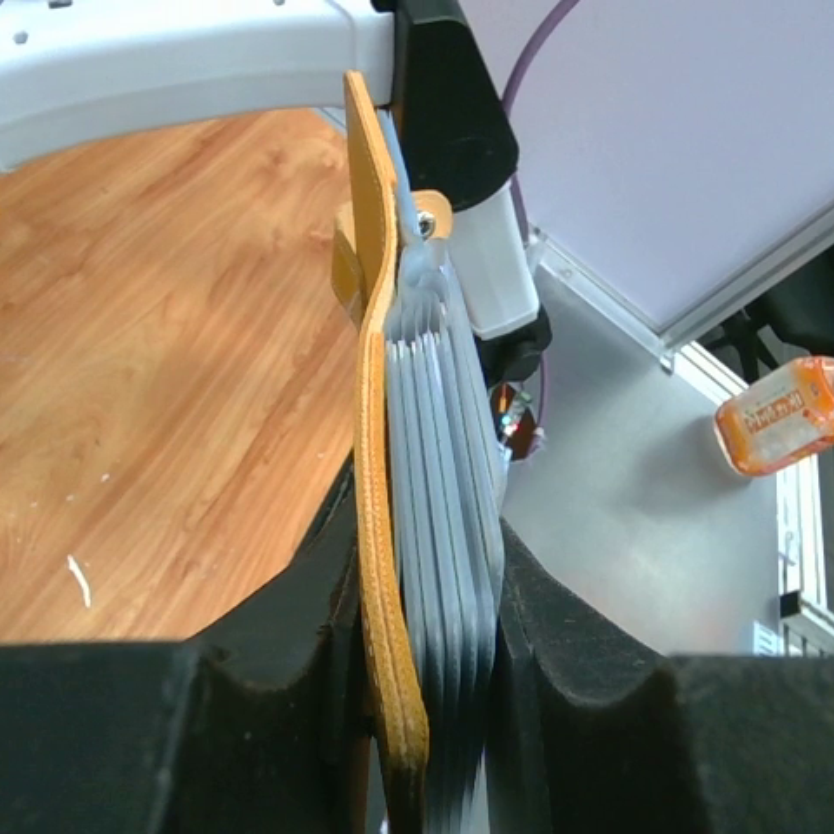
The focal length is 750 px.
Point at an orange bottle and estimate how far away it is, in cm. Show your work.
Pixel: (796, 412)
Endpoints: (787, 363), (825, 447)
Size in the image = √((825 - 787)² + (447 - 363)²) = 92 px
Actual size ≈ 10.3 cm
Depth = focal length · actual size / size in the image = 750 · 10.3 / 92 = 84.0 cm
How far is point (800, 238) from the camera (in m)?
0.820
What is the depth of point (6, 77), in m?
0.261
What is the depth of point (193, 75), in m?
0.288
